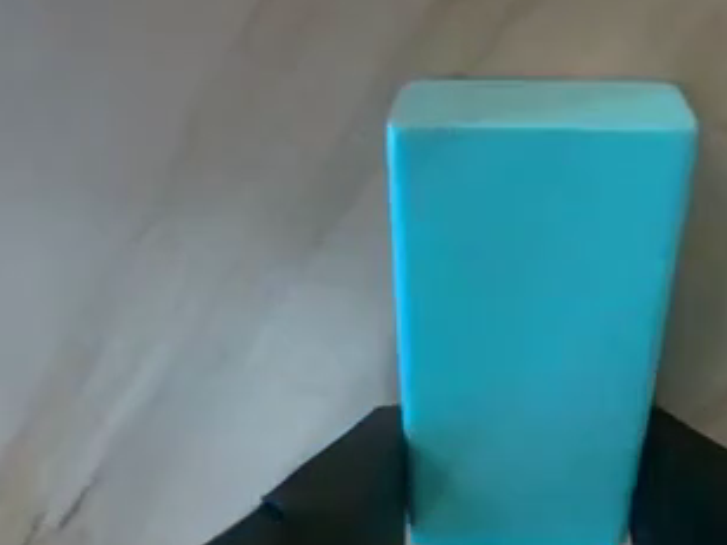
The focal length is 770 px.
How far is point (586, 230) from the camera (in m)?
0.08
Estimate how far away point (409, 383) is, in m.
0.09
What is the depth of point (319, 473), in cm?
8.1
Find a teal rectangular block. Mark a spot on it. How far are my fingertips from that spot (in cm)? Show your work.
Where the fingertips would meet: at (525, 447), depth ~ 11.0 cm
Teal rectangular block: at (539, 166), depth ~ 7.5 cm
Ahead = object depth - fingertip depth = 7.5 - 11.0 = -3.5 cm
Right of the fingertips ~ -0.2 cm
Down from the fingertips ~ -3.4 cm
Total distance = sqrt(ahead**2 + right**2 + down**2) = sqrt((-3.5)**2 + (-0.2)**2 + (-3.4)**2) = 4.9 cm
